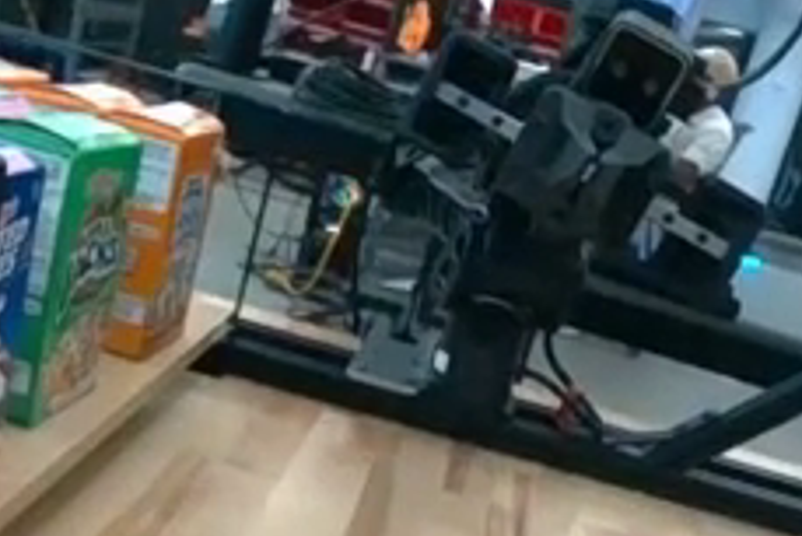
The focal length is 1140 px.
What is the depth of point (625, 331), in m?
1.170
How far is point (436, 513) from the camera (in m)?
0.638
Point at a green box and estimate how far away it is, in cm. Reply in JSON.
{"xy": [89, 152], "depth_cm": 45.8}
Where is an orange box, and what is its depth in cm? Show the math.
Position in the image: (180, 134)
Edge pixels: (159, 349), (167, 104)
Size in the image = sqrt((167 - 159)^2 + (349 - 104)^2) = 245 px
True size: about 13.0 cm
Depth = focal length * true size / size in the image = 1140 * 13.0 / 245 = 60.5 cm
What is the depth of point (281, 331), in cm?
81.1
